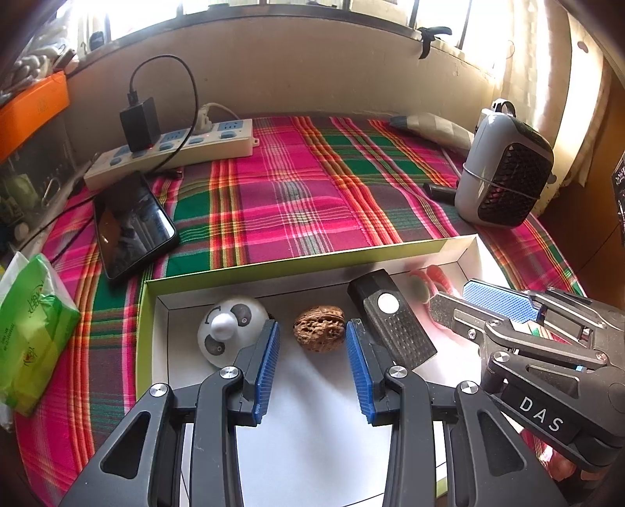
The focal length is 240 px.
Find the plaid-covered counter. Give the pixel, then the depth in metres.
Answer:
[305, 194], 0.222 metres

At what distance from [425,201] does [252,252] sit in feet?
0.616

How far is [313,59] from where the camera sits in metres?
0.299

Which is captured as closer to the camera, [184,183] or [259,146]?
[184,183]

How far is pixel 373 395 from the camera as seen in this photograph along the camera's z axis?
0.228 feet

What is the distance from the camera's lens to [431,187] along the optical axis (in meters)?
0.248

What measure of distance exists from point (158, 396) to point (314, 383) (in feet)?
0.285

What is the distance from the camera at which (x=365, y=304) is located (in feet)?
0.442

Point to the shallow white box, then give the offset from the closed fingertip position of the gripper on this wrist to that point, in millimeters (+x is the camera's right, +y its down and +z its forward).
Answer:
[312,262], offset (1, -36, 7)

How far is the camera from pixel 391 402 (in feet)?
0.216

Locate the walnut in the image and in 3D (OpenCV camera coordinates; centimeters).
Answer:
[319,328], at (0.4, 3.3, 12.1)

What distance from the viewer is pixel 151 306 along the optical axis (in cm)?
11.5

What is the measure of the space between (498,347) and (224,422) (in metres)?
0.111

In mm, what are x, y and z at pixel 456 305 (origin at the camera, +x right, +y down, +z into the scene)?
(78, 22, 112)

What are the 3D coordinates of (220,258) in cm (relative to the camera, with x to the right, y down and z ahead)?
(-6.8, -0.5, 17.0)

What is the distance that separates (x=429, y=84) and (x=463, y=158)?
0.189 metres

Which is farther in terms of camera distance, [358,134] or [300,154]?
[358,134]

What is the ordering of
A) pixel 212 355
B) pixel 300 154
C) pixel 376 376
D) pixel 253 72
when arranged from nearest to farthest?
pixel 376 376 < pixel 212 355 < pixel 300 154 < pixel 253 72

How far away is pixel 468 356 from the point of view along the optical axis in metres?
0.137

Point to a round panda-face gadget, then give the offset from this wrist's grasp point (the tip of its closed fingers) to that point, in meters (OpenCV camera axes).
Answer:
[224,332], offset (-0.046, 0.000, -0.013)

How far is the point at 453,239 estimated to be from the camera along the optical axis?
0.155 meters
